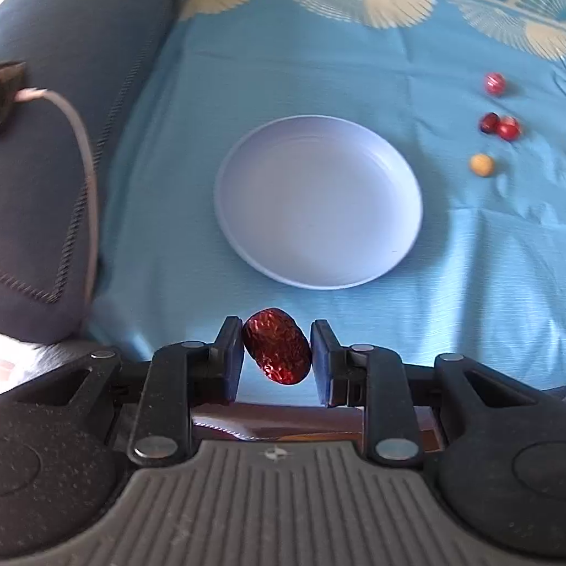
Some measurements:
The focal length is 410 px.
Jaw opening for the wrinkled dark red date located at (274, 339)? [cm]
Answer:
1.9cm
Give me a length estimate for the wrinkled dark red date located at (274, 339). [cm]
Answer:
2.8cm
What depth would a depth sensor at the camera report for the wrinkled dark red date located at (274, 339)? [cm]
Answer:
13.3cm
